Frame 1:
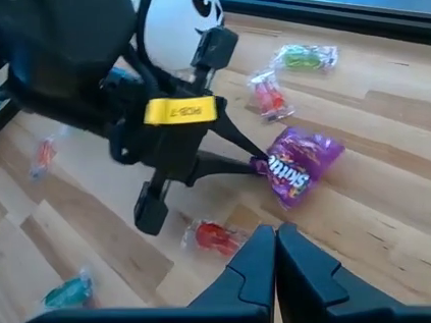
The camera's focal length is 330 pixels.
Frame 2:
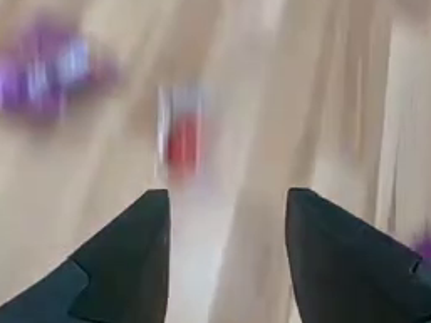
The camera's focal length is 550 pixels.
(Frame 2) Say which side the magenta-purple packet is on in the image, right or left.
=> Left
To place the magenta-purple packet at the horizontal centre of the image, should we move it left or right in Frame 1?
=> Left
